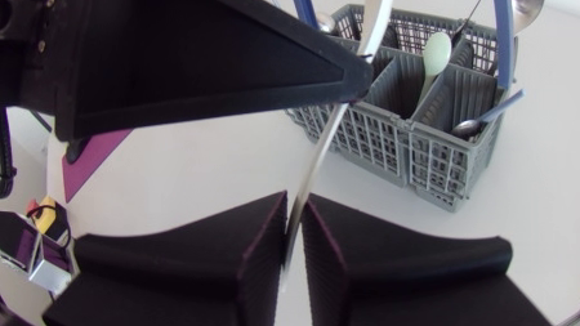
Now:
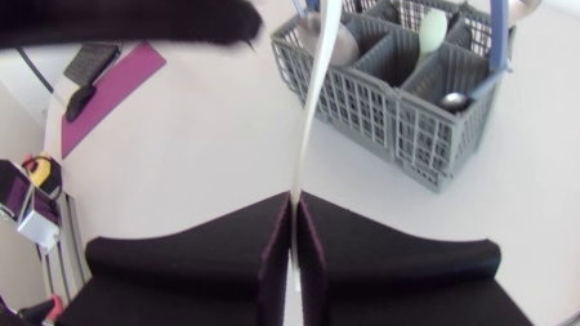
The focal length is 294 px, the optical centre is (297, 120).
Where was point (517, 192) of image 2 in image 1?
[531, 202]
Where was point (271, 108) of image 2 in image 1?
[276, 141]
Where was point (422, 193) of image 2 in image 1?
[437, 214]
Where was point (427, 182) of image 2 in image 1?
[441, 203]
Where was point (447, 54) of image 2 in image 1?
[454, 76]
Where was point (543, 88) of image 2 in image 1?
[545, 92]
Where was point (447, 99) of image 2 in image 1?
[460, 126]
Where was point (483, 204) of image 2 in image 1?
[499, 218]
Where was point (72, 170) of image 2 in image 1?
[78, 213]
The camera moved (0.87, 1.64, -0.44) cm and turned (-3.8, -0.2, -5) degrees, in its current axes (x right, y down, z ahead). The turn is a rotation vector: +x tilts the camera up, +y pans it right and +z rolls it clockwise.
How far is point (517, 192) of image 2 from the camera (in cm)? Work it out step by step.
In image 1: (531, 202)
Lens distortion: too large to triangulate
Depth by eye ~ 22.8 cm
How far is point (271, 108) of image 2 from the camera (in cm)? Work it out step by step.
In image 1: (276, 141)
Lens distortion: small
Without the rotation = (276, 141) rotated by (3.8, 0.2, 5) degrees = (276, 120)
Disparity in y = 120 - 108 = 12 px
Pixels from centre = 120 - 120 = 0 px
Depth = (focal length * move down - pixels from centre * move ahead) / disparity = (294 * 1.64 - 0 * (-0.44)) / 12 = (482.16 - 0) / 12 = 482.16 / 12 = 40.2 cm
